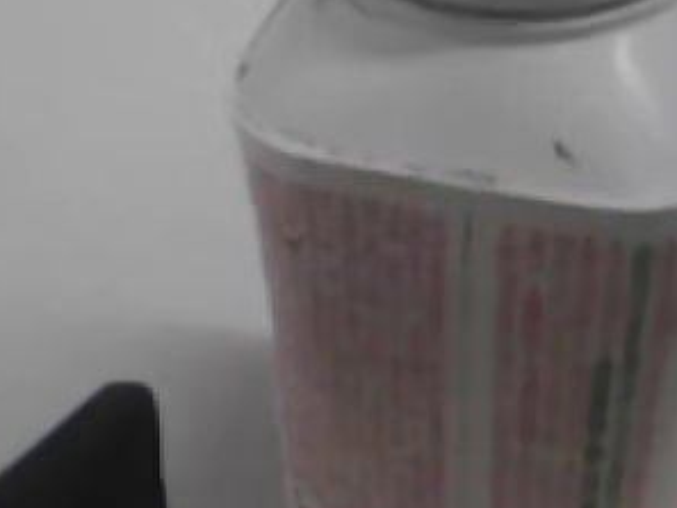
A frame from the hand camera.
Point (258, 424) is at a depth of 0.240 metres.
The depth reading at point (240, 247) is 0.276 metres.
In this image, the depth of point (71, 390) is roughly 0.249 metres.
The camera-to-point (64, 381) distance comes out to 0.250 metres.
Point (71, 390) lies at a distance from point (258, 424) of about 0.041 metres.
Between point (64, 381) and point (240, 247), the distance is 0.051 metres.
